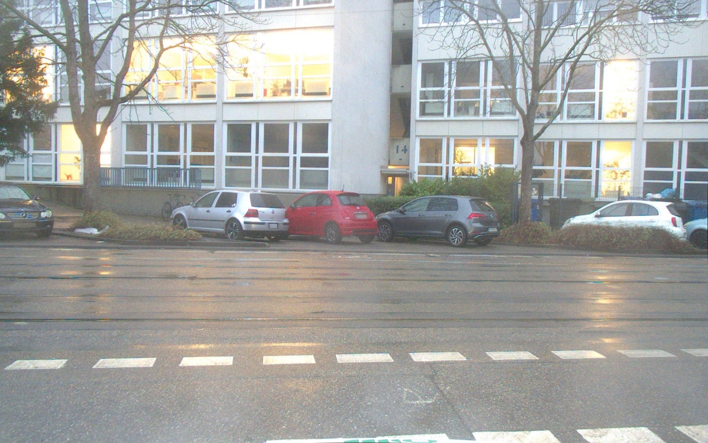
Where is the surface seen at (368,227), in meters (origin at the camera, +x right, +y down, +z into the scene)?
(0.25, 0.28, 17.45)

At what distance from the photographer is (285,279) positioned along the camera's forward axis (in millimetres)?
9932

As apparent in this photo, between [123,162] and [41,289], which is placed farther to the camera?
[123,162]

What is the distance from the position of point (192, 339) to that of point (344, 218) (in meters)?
11.2

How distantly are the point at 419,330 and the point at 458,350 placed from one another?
714 millimetres

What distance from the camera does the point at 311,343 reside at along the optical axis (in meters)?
6.01

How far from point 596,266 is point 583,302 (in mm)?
4833

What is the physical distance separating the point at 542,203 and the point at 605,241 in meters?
11.2

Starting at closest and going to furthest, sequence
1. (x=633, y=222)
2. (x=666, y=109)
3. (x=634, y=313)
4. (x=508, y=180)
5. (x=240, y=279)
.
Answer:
1. (x=634, y=313)
2. (x=240, y=279)
3. (x=633, y=222)
4. (x=508, y=180)
5. (x=666, y=109)

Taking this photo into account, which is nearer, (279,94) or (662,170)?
(279,94)

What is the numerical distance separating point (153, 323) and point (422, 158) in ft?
88.5

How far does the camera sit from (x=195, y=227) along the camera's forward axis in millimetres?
17702

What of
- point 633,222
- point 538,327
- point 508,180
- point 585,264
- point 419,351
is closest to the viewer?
point 419,351

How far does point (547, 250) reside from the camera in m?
16.7

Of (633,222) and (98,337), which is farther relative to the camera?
(633,222)

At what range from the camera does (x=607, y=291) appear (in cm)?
944

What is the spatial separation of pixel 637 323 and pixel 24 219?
14401 millimetres

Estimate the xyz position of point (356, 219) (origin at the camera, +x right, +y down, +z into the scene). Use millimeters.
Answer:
(-90, 47, 17191)

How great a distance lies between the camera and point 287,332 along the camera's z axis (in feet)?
20.7

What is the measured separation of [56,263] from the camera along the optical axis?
11305 millimetres

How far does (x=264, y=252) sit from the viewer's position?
14.4m

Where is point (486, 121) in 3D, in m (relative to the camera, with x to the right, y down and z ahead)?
(6.34, -4.60, 29.81)

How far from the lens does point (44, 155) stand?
1182 inches
